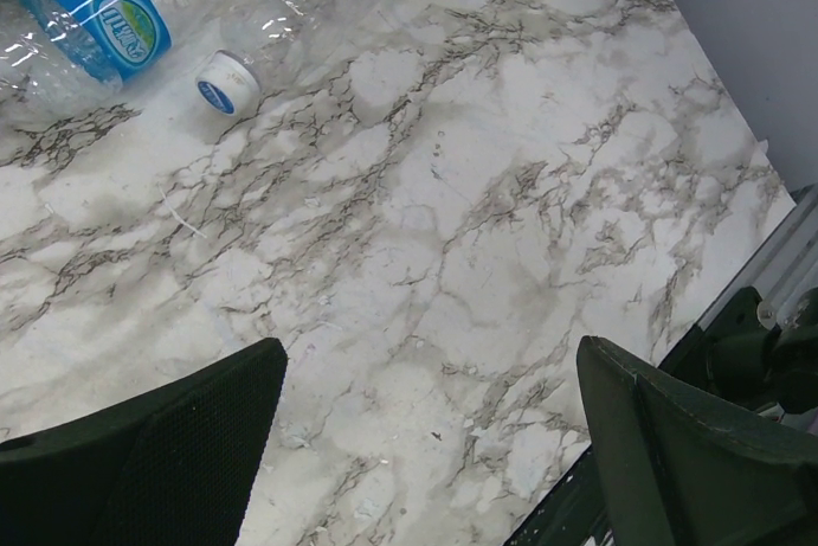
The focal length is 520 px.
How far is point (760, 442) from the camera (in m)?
0.073
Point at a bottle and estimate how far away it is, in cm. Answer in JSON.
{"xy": [50, 49], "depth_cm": 29.7}
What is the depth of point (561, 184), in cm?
45.5
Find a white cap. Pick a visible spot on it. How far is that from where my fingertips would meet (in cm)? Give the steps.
Where the fingertips would meet: at (429, 347), depth ≈ 14.9 cm
White cap: at (229, 87), depth ≈ 30.0 cm
Ahead = object depth - fingertip depth = 30.0 - 14.9 = 15.1 cm
Right of the fingertips ≈ -12.6 cm
Down from the fingertips ≈ -13.4 cm
Straight-line distance = sqrt(ahead^2 + right^2 + down^2) = sqrt(15.1^2 + (-12.6)^2 + (-13.4)^2) = 23.8 cm
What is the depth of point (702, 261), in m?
0.516
